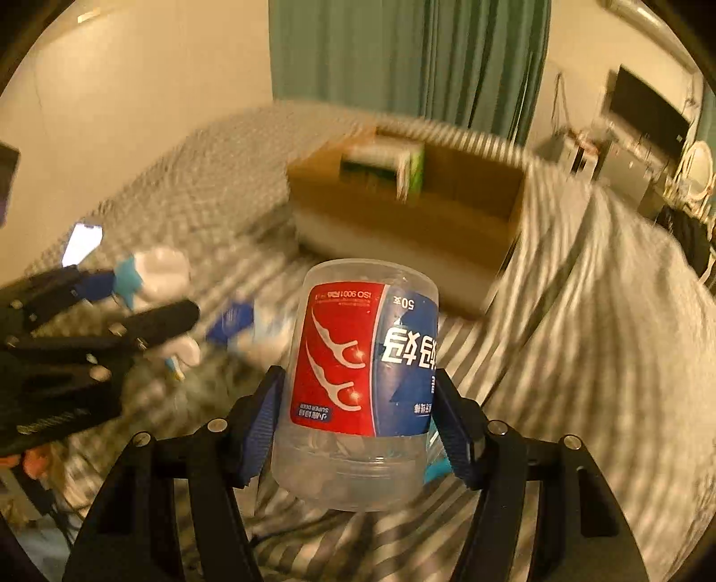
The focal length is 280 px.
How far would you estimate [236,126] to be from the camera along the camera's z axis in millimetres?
491

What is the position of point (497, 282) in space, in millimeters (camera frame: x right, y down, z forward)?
(110, -14, 198)

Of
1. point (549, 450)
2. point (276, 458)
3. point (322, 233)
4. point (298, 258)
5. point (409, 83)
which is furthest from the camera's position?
point (409, 83)

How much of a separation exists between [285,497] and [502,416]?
0.167 metres

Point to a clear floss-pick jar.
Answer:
(358, 394)

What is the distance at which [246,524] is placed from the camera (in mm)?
133

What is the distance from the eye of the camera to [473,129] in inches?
69.71

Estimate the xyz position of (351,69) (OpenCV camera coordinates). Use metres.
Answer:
(-0.031, -1.100, 0.973)

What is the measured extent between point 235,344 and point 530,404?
231 mm

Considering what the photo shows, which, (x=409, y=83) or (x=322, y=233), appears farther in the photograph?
(x=409, y=83)

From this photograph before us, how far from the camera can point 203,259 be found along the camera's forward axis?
10.16 inches

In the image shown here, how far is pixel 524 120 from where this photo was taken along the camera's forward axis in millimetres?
1433

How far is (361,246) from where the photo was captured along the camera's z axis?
0.792ft

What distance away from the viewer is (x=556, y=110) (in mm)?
1206

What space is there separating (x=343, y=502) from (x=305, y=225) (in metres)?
0.244

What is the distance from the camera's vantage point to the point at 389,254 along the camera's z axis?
23.0 cm

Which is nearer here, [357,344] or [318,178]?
[357,344]

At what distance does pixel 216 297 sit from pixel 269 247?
89 millimetres
